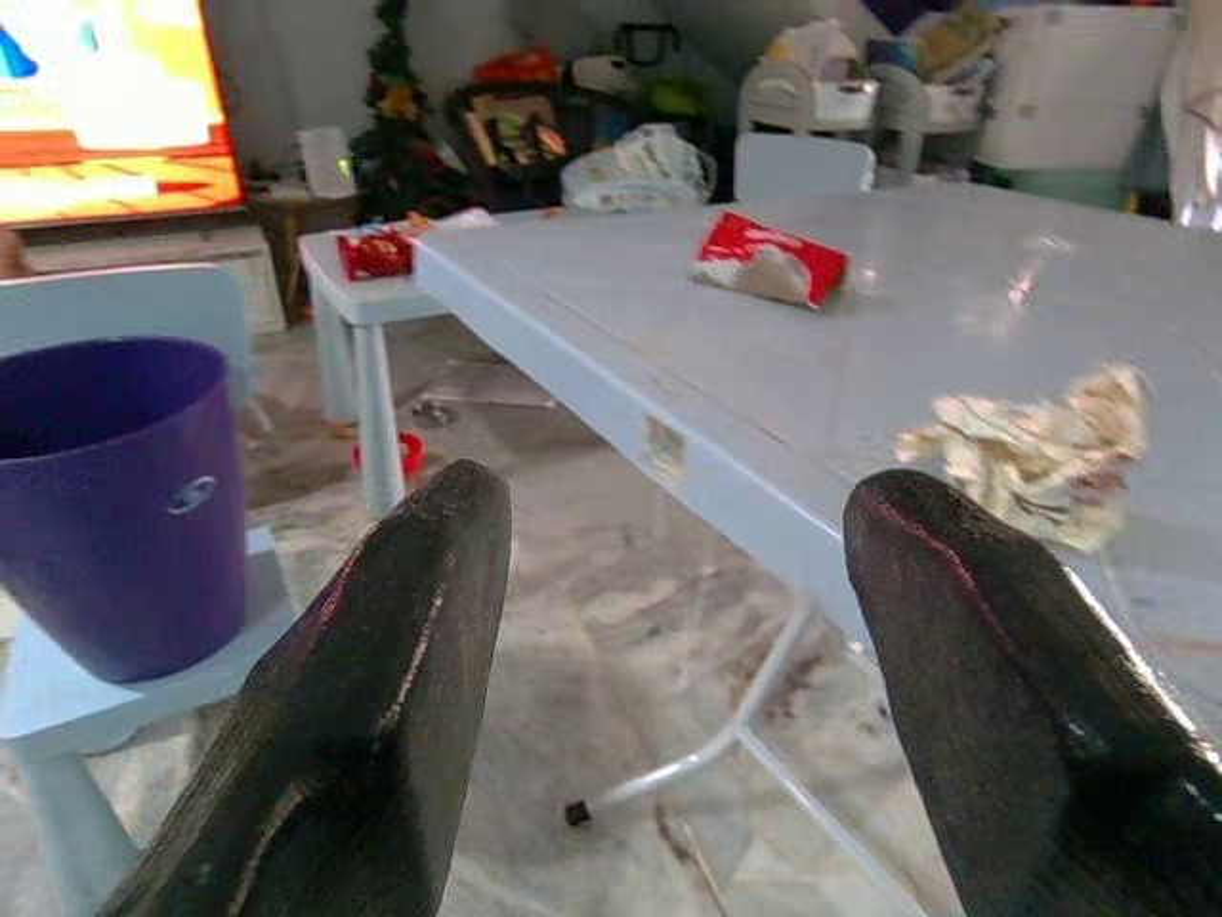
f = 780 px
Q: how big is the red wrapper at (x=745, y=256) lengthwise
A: 104mm.
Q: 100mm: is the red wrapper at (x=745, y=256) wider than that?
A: Nope.
